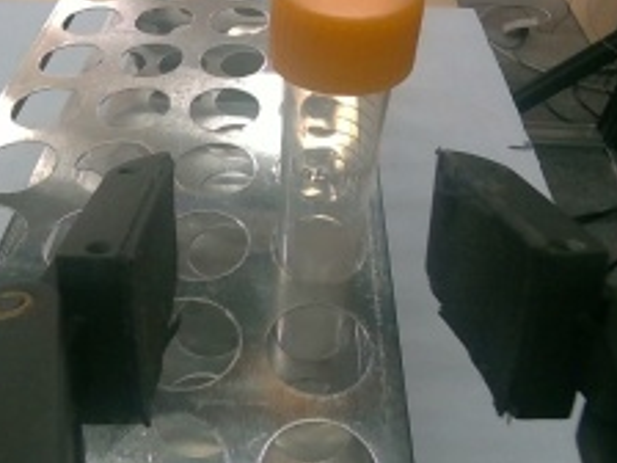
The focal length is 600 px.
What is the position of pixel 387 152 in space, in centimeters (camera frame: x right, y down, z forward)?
(3.4, -3.4, 26.3)

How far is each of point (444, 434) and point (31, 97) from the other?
0.15 m

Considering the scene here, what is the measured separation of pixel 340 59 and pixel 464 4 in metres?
1.89

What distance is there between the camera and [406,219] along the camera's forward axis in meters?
0.24

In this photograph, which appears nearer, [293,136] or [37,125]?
[293,136]

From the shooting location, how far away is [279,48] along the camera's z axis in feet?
0.29

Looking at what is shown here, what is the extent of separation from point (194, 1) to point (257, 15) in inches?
0.90

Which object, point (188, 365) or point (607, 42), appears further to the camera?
point (607, 42)

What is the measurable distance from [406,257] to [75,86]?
0.419ft

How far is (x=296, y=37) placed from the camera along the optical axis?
0.08 m

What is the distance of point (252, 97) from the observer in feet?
0.52

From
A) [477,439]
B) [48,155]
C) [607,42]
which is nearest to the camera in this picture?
[48,155]

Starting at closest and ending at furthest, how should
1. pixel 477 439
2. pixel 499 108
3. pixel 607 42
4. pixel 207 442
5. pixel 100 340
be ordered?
pixel 100 340 < pixel 207 442 < pixel 477 439 < pixel 499 108 < pixel 607 42

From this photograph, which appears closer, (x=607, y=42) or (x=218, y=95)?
(x=218, y=95)

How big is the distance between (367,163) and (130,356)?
52 mm

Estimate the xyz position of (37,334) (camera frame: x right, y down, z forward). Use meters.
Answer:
(-0.029, 0.011, 0.062)

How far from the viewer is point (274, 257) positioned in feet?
0.40

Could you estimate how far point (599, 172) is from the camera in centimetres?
132.6

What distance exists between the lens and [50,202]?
12.8cm

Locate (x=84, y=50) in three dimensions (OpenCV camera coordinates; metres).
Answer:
(-0.068, -0.055, 0.175)

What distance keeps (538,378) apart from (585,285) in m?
0.01

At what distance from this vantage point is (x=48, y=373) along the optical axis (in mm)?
57

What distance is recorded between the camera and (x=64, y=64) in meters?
0.18
